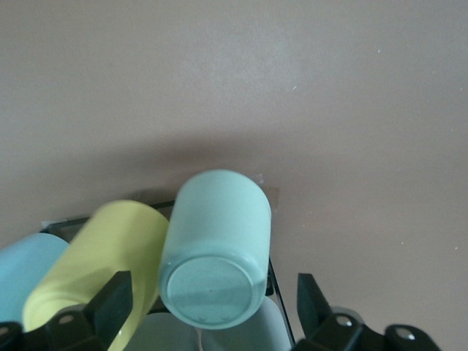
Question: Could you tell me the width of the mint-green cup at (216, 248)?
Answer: 2.5 inches

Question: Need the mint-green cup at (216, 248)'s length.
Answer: 4.0 inches

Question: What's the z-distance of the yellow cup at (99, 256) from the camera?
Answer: 6.7 inches

